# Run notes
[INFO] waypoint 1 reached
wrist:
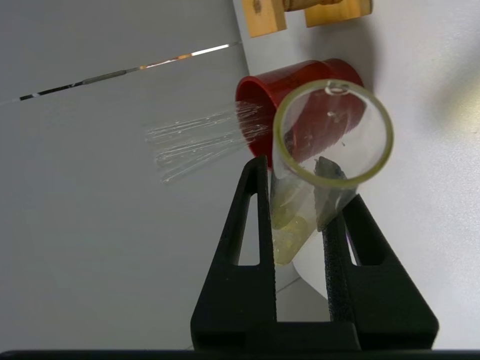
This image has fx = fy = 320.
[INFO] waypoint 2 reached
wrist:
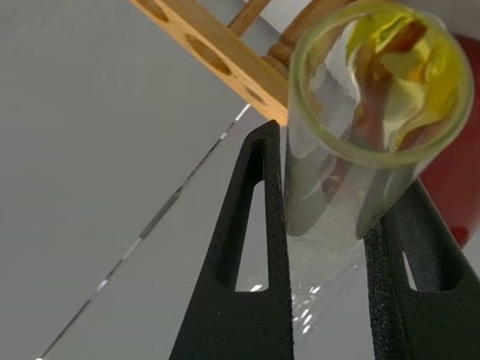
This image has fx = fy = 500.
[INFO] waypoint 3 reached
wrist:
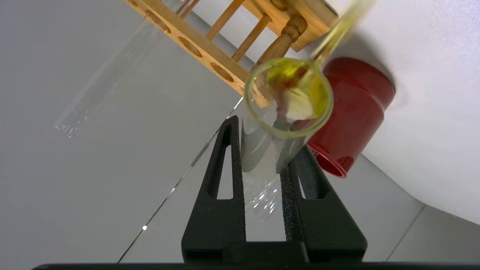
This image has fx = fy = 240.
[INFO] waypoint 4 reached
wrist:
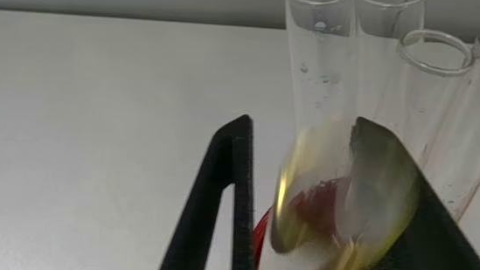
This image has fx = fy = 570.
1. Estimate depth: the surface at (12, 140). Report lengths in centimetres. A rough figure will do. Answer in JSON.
{"estimate_cm": 30}
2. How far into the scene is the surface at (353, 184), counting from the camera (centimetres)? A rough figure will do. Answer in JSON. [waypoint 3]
{"estimate_cm": 45}
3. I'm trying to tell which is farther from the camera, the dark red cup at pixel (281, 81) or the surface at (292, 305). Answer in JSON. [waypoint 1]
{"estimate": "surface at (292, 305)"}
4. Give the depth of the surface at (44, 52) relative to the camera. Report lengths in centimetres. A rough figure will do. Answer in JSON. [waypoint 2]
{"estimate_cm": 37}
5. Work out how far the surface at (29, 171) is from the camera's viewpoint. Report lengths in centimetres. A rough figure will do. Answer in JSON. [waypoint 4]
{"estimate_cm": 29}
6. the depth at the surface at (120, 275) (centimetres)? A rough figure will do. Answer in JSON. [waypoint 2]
{"estimate_cm": 40}
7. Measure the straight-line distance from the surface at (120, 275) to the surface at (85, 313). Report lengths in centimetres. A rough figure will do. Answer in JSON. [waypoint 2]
{"estimate_cm": 4}
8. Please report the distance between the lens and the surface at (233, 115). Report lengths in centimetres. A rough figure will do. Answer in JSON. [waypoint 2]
{"estimate_cm": 40}
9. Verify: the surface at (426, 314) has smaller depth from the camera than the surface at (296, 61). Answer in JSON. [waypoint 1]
{"estimate": true}
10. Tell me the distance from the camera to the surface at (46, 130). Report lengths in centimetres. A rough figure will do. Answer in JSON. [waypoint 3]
{"estimate_cm": 36}
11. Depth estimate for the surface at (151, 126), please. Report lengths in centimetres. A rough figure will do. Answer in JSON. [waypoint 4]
{"estimate_cm": 31}
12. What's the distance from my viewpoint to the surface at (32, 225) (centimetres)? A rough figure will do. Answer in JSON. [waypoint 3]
{"estimate_cm": 37}
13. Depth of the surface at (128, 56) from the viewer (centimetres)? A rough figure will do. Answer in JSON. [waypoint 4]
{"estimate_cm": 33}
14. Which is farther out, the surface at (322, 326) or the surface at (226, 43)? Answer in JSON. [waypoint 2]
{"estimate": "surface at (322, 326)"}
